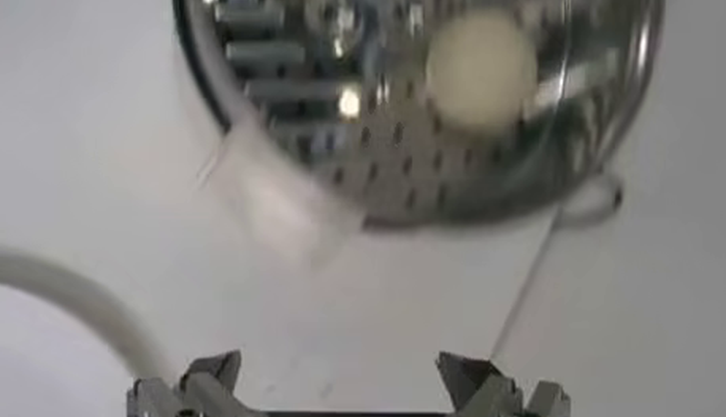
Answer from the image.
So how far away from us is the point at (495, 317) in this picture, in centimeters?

The depth is 54.9cm.

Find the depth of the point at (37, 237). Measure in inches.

I'd say 15.5in.

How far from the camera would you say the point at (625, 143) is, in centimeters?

I'd estimate 62.3cm.

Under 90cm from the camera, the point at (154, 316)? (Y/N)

Y

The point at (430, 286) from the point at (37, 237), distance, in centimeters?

Roughly 35.7cm.

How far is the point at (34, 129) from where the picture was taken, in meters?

Estimated at 0.395m.

